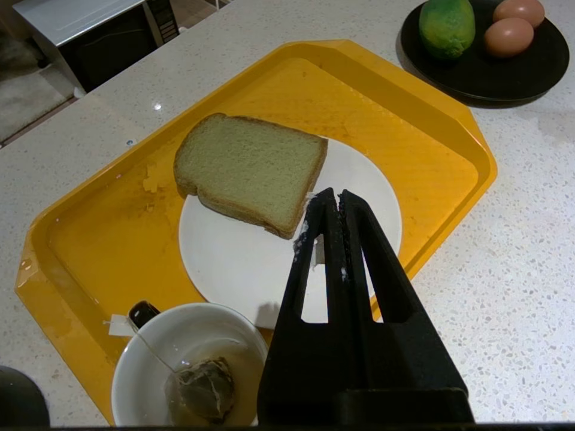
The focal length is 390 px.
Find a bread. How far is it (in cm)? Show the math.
Position in the image: (248, 160)
Edges: (183, 140), (310, 190)
Span in the image = √((310 - 183)² + (190 - 140)²) = 136 px
Actual span ≈ 13.3 cm
Distance from the camera = focal length · actual span / span in the image = 390 · 13.3 / 136 = 38.1 cm
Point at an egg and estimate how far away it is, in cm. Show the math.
Position in the image: (509, 35)
Edges: (484, 38), (533, 38)
Span in the image = 533 - 484 = 49 px
Actual span ≈ 5.7 cm
Distance from the camera = focal length · actual span / span in the image = 390 · 5.7 / 49 = 45.4 cm
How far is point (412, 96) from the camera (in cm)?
42.7
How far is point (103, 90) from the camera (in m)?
0.473
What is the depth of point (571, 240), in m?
0.368
